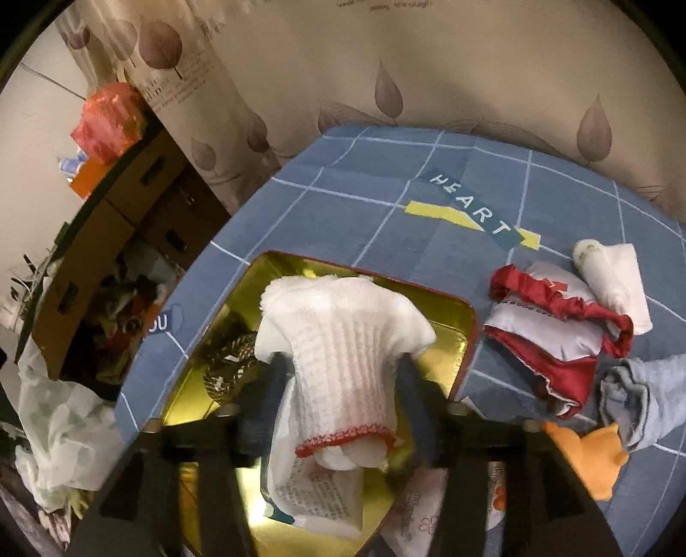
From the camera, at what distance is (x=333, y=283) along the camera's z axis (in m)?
0.127

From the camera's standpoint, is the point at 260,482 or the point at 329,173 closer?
the point at 260,482

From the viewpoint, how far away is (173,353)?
255 mm

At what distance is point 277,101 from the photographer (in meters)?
0.370

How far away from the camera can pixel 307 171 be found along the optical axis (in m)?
0.340

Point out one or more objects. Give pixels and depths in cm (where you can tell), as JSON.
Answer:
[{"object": "grey-blue cloth", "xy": [643, 394]}, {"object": "white knit glove", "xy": [339, 339], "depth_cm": 10.7}, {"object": "tin", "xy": [470, 326]}, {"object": "orange plush toy", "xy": [588, 459]}, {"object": "packet", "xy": [317, 493], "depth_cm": 10.4}, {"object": "white tube", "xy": [605, 274]}]

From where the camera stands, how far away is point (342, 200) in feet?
0.947

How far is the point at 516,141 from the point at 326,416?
357 millimetres

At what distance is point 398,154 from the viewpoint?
0.302m

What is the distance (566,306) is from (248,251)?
1.001 ft

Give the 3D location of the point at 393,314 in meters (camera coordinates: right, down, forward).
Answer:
(0.024, 0.011, 0.119)

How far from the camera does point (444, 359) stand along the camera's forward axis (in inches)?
6.56

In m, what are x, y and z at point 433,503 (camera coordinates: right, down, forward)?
(0.055, 0.126, 0.112)

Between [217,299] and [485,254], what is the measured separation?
273mm

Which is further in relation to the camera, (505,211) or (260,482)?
(505,211)

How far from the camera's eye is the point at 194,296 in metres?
0.283

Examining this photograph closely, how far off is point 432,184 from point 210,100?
48.5 centimetres

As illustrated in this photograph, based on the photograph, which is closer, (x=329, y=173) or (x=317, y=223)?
(x=317, y=223)
